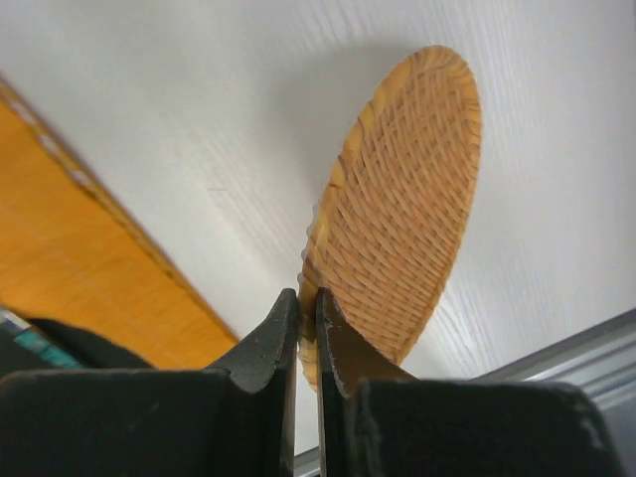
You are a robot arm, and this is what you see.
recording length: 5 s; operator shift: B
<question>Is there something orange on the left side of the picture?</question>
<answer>Yes, there is.</answer>
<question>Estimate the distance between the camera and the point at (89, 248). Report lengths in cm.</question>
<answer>about 24.6 centimetres</answer>
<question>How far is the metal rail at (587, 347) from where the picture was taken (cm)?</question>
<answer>about 35.3 centimetres</answer>
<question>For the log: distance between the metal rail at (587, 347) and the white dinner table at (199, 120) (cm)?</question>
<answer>about 38.0 centimetres</answer>
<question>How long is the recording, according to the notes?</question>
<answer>The recording is 5 seconds long.</answer>
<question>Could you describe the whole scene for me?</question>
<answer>A dark two-fingered gripper reaches in from the bottom and is at the edge of a tan, oval item with a woven-looking texture. Behind it is a pale, whitish surface, with a grey rail at the lower right. On the left there is a blurry flat orange area with a patterned border, and something dark with a bit of teal below it.</answer>
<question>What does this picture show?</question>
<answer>It shows a dark gripper at the edge of a tan, woven-looking oval item over a pale surface.</answer>
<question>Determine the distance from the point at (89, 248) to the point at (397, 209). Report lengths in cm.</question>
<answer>about 19.3 centimetres</answer>
